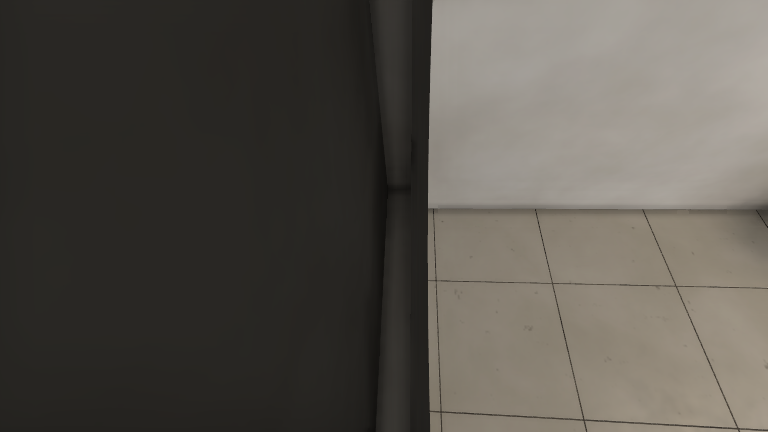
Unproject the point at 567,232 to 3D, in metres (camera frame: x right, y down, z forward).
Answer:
(0.702, 0.063, 1.214)

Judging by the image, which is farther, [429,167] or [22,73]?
[429,167]

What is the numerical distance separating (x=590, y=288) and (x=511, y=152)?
55.8cm

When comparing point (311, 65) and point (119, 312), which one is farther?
point (311, 65)

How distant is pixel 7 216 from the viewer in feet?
0.26

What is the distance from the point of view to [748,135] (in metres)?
0.90

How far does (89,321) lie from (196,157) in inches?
3.04

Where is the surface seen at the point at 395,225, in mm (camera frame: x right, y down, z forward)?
(46, 38, 1282)

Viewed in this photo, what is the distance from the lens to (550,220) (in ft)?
4.09

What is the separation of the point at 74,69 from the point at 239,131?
0.09 m

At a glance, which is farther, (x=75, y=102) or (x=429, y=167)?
(x=429, y=167)

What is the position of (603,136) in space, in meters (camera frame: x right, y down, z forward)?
(0.644, -0.233, 0.930)

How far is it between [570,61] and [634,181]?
24.19 inches

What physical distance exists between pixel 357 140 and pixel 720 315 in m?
1.31

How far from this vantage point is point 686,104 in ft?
2.70

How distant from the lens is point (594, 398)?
36.85 inches

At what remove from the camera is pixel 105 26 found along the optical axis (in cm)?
10.3

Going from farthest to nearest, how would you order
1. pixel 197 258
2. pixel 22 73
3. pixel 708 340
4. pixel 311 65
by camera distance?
pixel 708 340
pixel 311 65
pixel 197 258
pixel 22 73

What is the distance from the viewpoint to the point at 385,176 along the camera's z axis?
1.24 m

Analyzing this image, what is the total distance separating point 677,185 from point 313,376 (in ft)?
4.51

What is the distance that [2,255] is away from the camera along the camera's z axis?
0.08 meters

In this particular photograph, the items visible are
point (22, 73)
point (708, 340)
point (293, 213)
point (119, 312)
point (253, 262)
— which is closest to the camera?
point (22, 73)

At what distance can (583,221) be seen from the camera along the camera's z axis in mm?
1233
